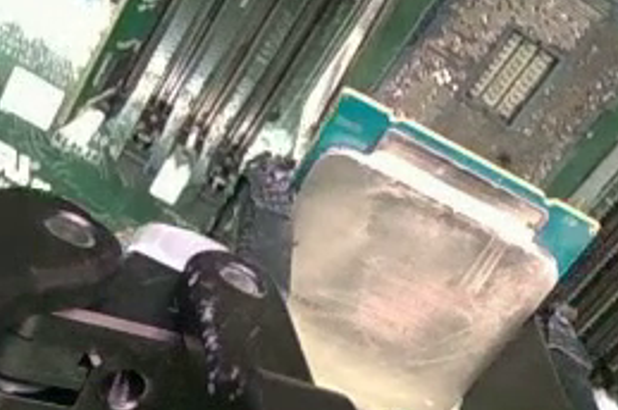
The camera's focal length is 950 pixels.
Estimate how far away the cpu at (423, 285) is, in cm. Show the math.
Physical span ≈ 4.0 cm
Edge pixels: (292, 207), (507, 336)
Span in the image = √((507 − 292)² + (336 − 207)²) = 251 px
Distance = focal length × physical span ÷ span in the image = 950 × 4.0 ÷ 251 = 15.1 cm
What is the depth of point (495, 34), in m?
0.218
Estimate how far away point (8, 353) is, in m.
0.098
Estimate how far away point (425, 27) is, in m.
0.218
